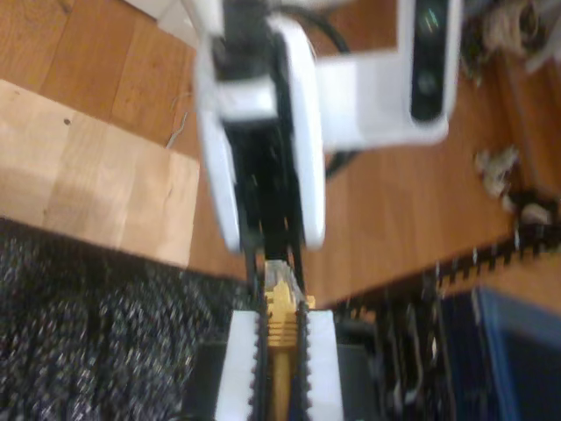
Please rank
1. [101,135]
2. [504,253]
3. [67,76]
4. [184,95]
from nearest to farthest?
[504,253] → [101,135] → [67,76] → [184,95]

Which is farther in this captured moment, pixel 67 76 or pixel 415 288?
pixel 67 76

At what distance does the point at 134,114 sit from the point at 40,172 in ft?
3.853

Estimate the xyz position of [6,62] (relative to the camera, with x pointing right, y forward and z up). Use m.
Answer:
(-0.798, 1.530, 0.416)

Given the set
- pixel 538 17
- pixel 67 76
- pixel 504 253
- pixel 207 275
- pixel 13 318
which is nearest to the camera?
pixel 13 318

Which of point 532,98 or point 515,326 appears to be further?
point 532,98

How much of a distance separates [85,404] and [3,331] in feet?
0.300

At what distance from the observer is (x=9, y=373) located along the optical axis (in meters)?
0.431

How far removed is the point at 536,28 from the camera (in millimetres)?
3519

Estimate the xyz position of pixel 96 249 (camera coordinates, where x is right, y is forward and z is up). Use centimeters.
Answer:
(-18.3, 51.7, -3.9)

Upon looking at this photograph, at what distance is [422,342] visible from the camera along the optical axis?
544 millimetres

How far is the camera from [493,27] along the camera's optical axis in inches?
134.38

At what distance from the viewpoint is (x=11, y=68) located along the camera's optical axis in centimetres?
153.2

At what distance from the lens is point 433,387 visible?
0.519 meters

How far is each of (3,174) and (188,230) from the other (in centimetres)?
22.5

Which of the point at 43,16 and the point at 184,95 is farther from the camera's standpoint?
the point at 184,95

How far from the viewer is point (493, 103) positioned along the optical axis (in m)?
3.444

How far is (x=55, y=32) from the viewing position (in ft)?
5.480

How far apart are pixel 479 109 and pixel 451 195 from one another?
87.1 centimetres

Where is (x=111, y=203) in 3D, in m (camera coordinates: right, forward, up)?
(-0.214, 0.655, 0.006)

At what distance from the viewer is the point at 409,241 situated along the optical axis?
2.313 m

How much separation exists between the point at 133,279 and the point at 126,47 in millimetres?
1493

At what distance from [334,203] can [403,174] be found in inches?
21.67
